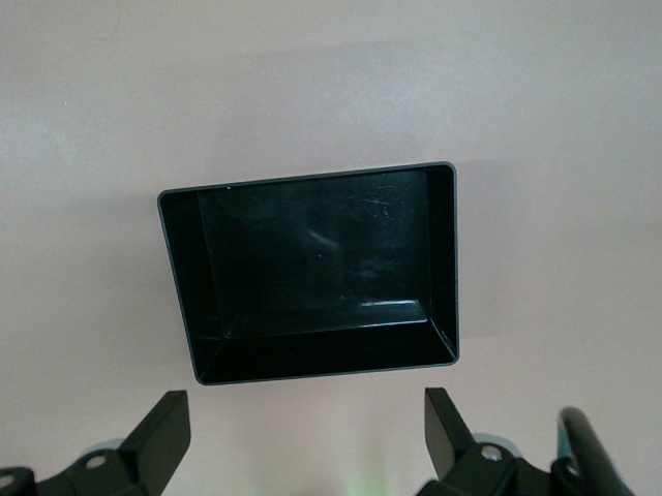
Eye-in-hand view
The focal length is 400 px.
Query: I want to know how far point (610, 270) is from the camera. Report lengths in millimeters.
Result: 552 millimeters
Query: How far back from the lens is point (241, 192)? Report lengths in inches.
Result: 20.9 inches
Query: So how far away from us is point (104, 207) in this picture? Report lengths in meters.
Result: 0.537 meters
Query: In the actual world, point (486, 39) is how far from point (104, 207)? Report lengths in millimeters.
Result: 534 millimeters
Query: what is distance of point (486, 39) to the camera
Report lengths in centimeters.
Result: 47.7 centimeters
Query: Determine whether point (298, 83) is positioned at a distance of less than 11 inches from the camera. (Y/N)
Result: N
